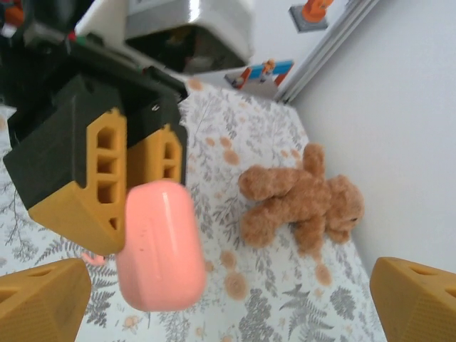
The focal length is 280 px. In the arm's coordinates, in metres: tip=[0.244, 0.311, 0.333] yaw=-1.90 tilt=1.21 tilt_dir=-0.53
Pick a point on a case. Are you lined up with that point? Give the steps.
Case: pixel (160, 246)
Where the gripper would land if lowered vertically: (188, 301)
Offset right in the picture: about -0.016 m
Offset up in the picture: about 0.019 m
Picture right, in the arm's axes = (cos(yaw), sin(yaw)) = (cos(-1.90), sin(-1.90)) = (-0.323, -0.946)
Picture up, in the arm's axes = (-sin(yaw), cos(yaw)) = (0.946, -0.323)
Move = offset right * picture right + offset up * picture up = -0.016 * (-0.323, -0.946) + 0.019 * (0.946, -0.323) = (0.023, 0.009) m
New position = tip + move = (0.244, 0.311) + (0.023, 0.009) = (0.267, 0.320) m
Distance to move = sqrt(0.023^2 + 0.009^2) = 0.025 m
Lined up (within 0.02 m)? 0.025 >= 0.02, so no
